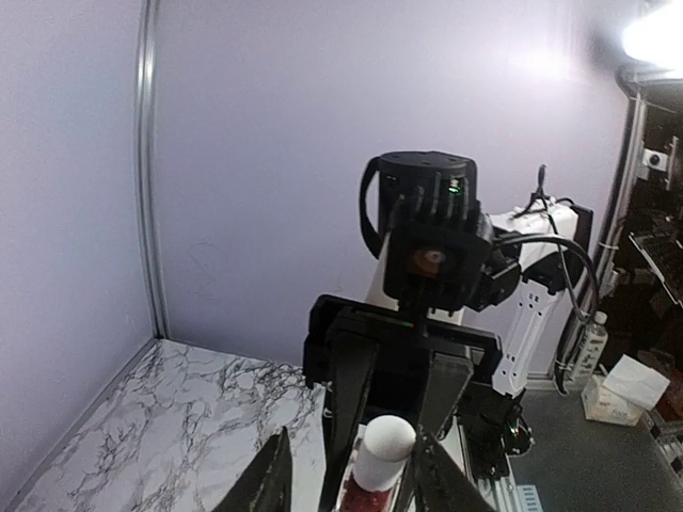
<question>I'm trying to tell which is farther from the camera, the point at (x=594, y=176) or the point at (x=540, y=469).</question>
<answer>point at (x=594, y=176)</answer>
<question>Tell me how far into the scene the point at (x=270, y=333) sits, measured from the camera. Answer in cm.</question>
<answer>81.6</answer>
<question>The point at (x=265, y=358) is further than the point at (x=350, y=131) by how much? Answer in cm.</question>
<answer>20.5</answer>
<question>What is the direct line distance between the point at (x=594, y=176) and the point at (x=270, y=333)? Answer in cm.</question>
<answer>79.5</answer>
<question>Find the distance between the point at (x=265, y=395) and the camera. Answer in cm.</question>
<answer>68.2</answer>
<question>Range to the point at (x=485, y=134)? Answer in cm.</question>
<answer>61.2</answer>
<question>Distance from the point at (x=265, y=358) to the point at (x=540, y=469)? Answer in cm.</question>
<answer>66.0</answer>
